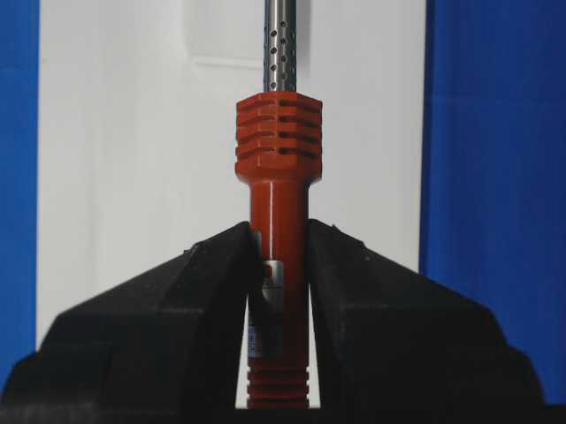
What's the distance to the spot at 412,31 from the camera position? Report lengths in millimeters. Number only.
359
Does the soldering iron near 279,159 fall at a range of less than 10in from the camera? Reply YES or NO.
YES.
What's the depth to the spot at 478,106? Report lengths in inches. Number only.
14
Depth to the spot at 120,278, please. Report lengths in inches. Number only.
13
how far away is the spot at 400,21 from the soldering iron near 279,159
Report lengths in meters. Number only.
0.25
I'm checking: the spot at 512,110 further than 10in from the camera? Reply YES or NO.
YES.
